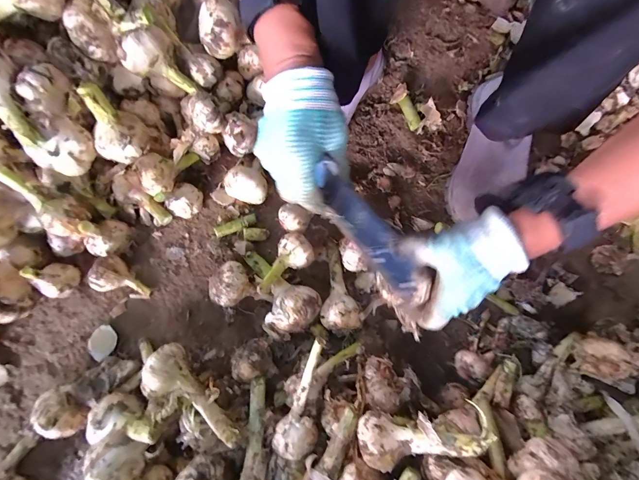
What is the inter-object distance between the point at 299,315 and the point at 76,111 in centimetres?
33.8

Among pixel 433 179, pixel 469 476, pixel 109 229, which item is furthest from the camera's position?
pixel 433 179

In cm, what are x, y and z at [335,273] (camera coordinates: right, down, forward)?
(2.1, 4.5, 39.7)

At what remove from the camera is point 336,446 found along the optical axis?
278 millimetres

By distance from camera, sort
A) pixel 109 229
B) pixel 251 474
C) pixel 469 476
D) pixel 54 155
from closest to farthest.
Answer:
pixel 469 476
pixel 251 474
pixel 54 155
pixel 109 229

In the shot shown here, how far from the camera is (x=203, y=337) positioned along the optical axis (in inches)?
15.59

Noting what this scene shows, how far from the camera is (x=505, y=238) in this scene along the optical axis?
235 mm

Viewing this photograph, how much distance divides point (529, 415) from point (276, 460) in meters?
0.271

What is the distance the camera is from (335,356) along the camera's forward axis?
36.0 cm

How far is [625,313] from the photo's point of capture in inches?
16.31

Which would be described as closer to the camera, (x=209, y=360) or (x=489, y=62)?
(x=209, y=360)

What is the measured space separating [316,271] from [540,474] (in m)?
0.288

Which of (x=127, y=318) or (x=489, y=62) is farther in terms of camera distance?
(x=489, y=62)

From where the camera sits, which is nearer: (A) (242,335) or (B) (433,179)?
(A) (242,335)

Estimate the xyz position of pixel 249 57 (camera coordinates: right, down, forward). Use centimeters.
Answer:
(-9.6, -25.1, 40.9)

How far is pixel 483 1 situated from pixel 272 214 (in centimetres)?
49.0

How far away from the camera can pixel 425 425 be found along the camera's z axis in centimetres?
26.2

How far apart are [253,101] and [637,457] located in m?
0.611

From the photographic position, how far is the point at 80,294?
0.401 meters

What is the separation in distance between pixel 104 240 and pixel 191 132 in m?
0.178

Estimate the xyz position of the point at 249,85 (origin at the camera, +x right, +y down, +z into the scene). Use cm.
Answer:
(-10.0, -22.3, 42.7)

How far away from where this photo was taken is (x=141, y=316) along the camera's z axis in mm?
399

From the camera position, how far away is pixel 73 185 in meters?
0.371
